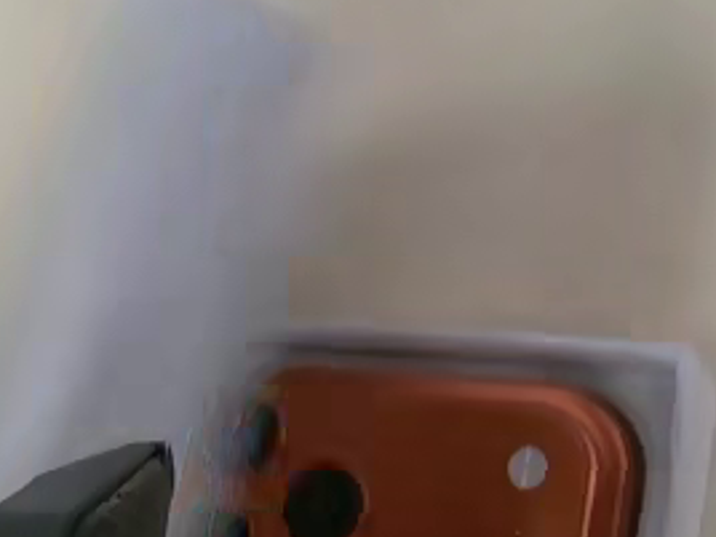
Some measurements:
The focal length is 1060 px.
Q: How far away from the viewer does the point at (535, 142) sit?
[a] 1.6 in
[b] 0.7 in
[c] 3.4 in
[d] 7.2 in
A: d
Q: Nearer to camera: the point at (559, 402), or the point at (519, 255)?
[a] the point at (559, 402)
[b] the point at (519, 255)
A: a
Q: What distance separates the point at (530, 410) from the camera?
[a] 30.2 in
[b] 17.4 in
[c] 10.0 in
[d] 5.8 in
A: d
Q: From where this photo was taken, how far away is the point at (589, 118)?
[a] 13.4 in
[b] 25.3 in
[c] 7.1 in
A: c
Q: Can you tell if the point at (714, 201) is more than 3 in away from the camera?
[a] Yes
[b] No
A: a
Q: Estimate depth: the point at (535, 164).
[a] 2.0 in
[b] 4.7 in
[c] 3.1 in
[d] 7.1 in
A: d
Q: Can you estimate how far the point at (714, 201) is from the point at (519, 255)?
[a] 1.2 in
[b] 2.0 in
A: a
